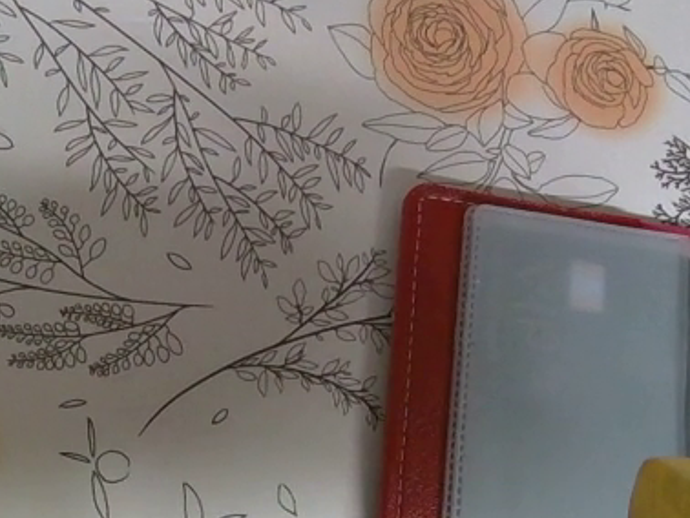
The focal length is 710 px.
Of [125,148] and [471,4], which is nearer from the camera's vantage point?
[125,148]

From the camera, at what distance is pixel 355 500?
0.501ft

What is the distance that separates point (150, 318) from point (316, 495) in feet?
0.167

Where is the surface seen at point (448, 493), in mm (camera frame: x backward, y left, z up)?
(-153, -21, -49)

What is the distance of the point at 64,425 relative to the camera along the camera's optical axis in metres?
0.140

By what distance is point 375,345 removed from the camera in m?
0.159

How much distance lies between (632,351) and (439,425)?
0.049 m

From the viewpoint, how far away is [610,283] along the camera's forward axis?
0.556ft

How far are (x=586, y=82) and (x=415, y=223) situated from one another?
0.061m

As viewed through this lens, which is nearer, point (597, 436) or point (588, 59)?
point (597, 436)

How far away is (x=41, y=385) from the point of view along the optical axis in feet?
0.459

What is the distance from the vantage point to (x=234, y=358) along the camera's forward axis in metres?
0.151

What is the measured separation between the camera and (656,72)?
0.615 feet

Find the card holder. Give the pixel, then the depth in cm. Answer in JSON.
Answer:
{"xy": [413, 418], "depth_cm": 15.2}

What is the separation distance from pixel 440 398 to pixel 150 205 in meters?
0.075

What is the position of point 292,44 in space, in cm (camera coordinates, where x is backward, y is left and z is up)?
(-16.4, 1.2, 5.0)

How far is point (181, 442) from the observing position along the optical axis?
146 mm

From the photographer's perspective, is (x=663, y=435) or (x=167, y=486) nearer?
(x=167, y=486)
